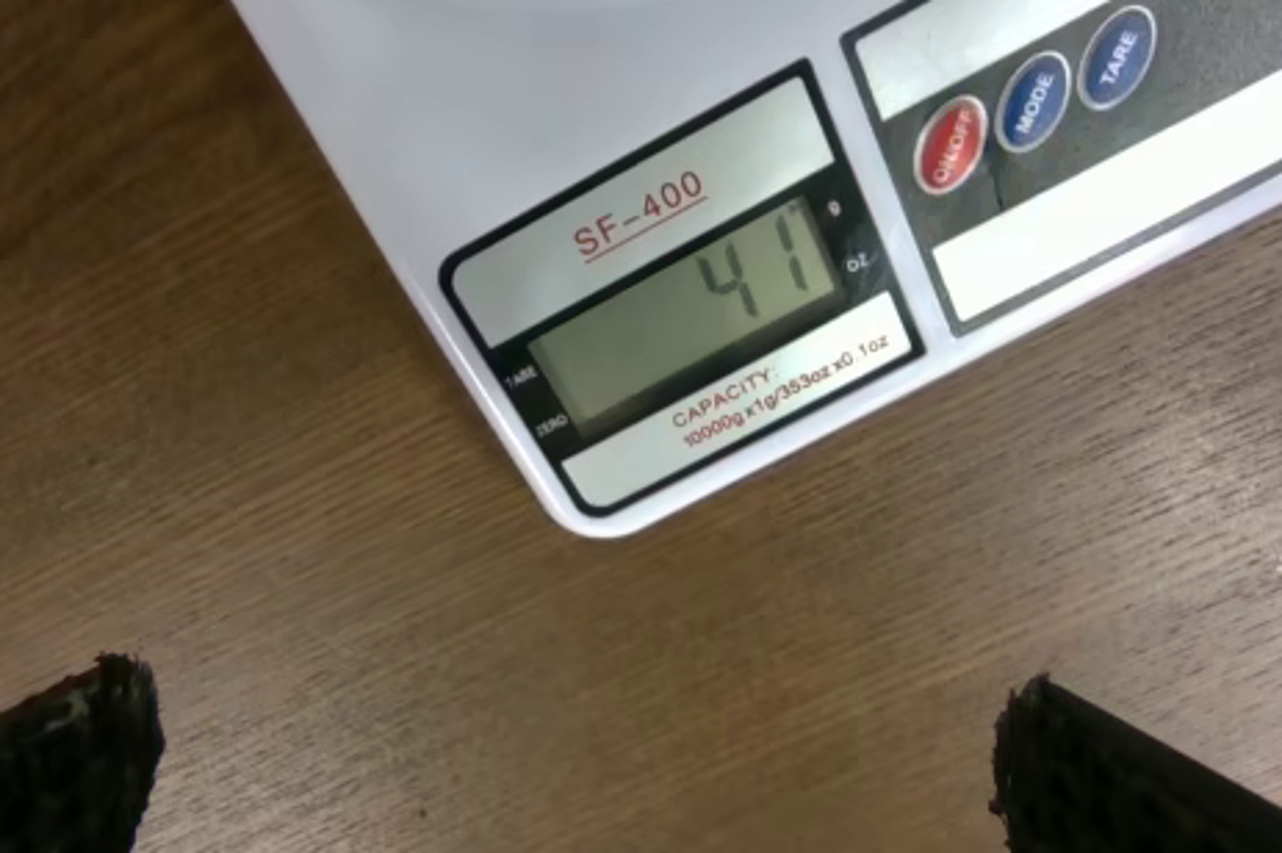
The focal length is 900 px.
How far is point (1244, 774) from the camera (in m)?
0.205
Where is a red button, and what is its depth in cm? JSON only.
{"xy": [953, 139], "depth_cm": 14.6}
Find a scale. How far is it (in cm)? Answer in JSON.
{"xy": [754, 150], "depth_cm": 14.5}
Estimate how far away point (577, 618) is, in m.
0.191
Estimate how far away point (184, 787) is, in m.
0.201
